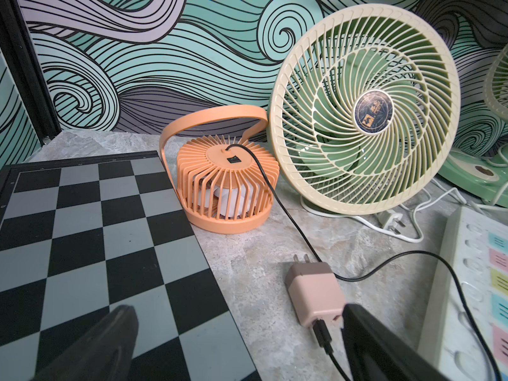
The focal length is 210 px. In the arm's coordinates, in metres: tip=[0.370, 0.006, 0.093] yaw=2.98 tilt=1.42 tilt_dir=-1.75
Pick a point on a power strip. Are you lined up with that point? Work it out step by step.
Power strip: at (488, 253)
Spot straight below the gripper: (228, 360)
Offset right in the image ≈ 0.298 m
Offset up in the image ≈ 0.115 m
Image right, in the arm's axes = (cos(yaw), sin(yaw)) = (cos(2.98), sin(2.98)) = (-0.987, 0.161)
Image up, in the arm's axes = (-sin(yaw), cos(yaw)) = (-0.161, -0.987)
Move = offset right × image right + offset up × image up = 0.298 × (-0.987, 0.161) + 0.115 × (-0.161, -0.987) = (-0.313, -0.066) m
Target = tip + move = (0.370, 0.006) + (-0.313, -0.066) = (0.057, -0.060) m
Length of the move = √((-0.313)² + (-0.066)²) = 0.320 m
Lined up (within 0.02 m)? 0.320 ≥ 0.02, so no
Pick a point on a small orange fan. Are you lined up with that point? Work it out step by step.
Small orange fan: at (226, 199)
Spot straight below the gripper: (228, 360)
Offset right in the image ≈ -0.008 m
Offset up in the image ≈ 0.132 m
Image right, in the arm's axes = (cos(yaw), sin(yaw)) = (cos(2.98), sin(2.98)) = (-0.987, 0.161)
Image up, in the arm's axes = (-sin(yaw), cos(yaw)) = (-0.161, -0.987)
Move = offset right × image right + offset up × image up = -0.008 × (-0.987, 0.161) + 0.132 × (-0.161, -0.987) = (-0.013, -0.132) m
Target = tip + move = (0.370, 0.006) + (-0.013, -0.132) = (0.357, -0.126) m
Length of the move = √((-0.013)² + (-0.132)²) = 0.133 m
Lined up (within 0.02 m)? 0.133 ≥ 0.02, so no
